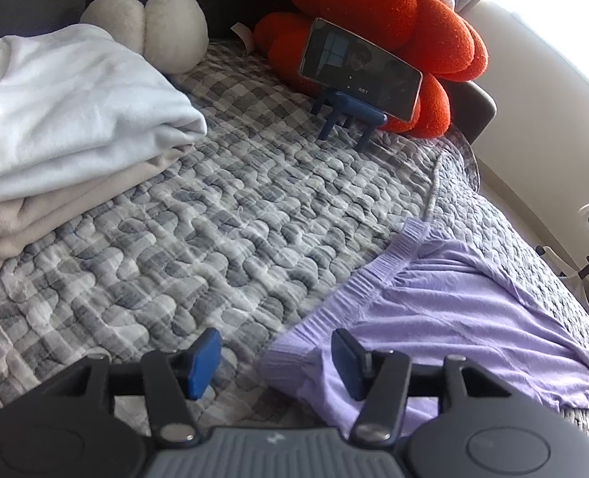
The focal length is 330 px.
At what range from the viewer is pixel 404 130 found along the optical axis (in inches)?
17.98

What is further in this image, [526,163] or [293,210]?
[526,163]

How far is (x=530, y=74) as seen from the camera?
1.48 metres

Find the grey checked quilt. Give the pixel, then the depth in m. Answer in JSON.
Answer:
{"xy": [189, 233], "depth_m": 0.219}

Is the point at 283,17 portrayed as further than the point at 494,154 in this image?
No

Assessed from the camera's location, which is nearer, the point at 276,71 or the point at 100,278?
the point at 100,278

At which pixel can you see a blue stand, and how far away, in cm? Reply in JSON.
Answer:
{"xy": [355, 106], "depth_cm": 34.6}

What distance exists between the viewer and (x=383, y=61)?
1.160 feet

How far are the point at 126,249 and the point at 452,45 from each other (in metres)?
0.47

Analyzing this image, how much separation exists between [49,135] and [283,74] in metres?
0.38

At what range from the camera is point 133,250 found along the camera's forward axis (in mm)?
190

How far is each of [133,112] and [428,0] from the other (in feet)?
1.49

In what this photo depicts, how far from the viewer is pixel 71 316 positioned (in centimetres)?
14.6

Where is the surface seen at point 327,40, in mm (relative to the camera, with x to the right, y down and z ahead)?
(39, -220, 321)

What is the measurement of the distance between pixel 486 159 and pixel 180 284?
2.24m

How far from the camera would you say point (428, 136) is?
49.8 centimetres

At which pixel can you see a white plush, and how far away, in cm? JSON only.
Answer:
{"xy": [155, 23], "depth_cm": 27.5}

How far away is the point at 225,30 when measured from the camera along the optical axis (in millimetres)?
477

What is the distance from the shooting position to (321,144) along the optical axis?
0.37 meters

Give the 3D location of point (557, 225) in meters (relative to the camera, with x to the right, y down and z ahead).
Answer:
(1.824, -0.127, 1.779)
